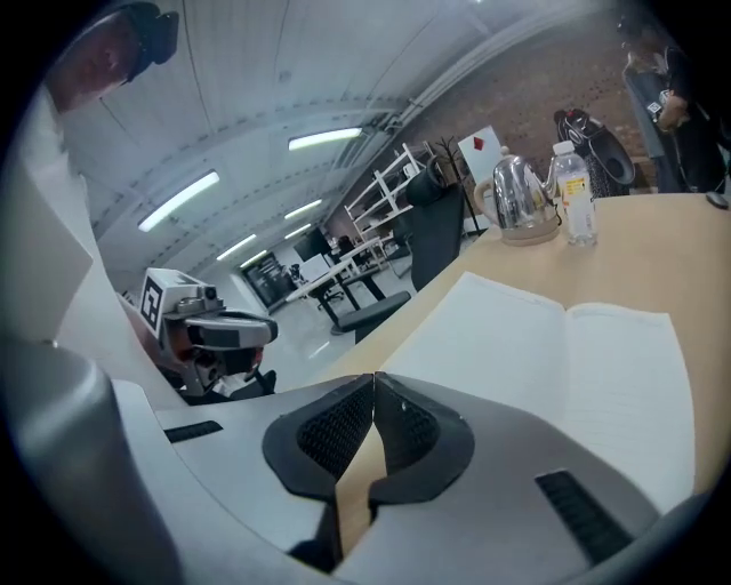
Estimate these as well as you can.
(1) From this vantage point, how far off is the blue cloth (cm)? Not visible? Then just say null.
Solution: null
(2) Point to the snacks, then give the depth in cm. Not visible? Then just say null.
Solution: null
(3) I want to know how far the metal kettle is from the camera. Give it in cm. Not visible? Then just say null.
Solution: 31.2
(4) Please report the distance between the lens and the spot at (386,198). Give it in cm.
Solution: 327.9
